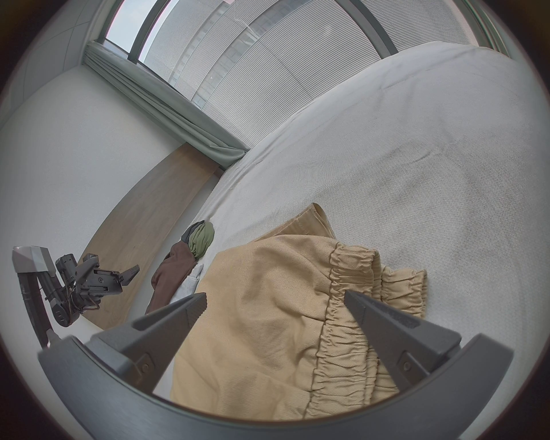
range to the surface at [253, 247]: 15.2 cm
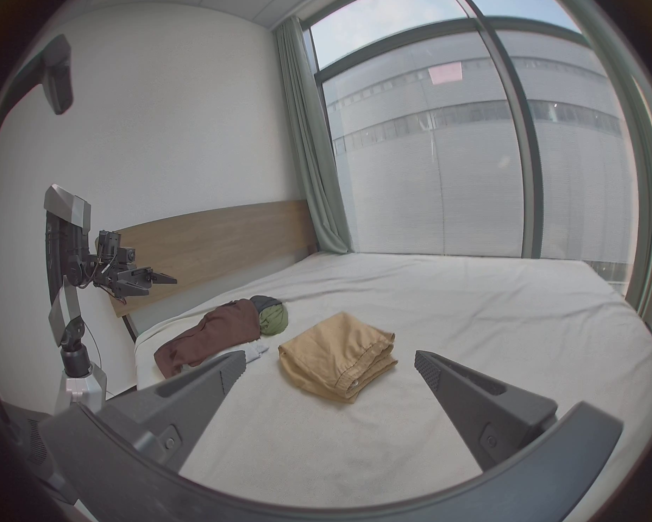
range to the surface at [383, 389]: 31.4 cm
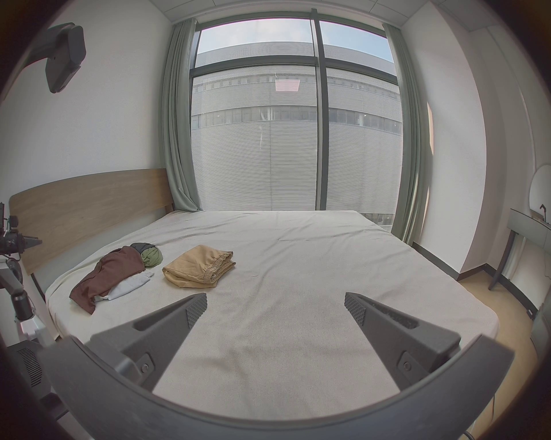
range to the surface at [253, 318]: 35.5 cm
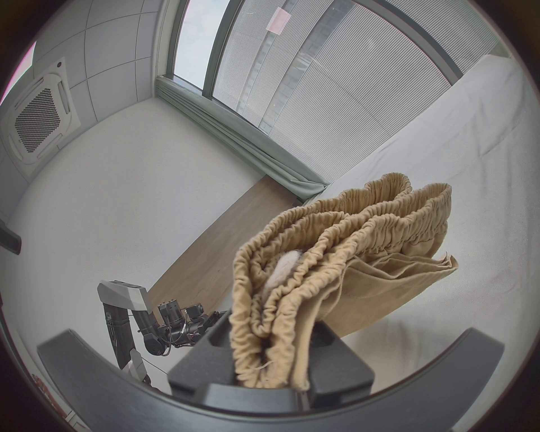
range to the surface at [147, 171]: 98.6 cm
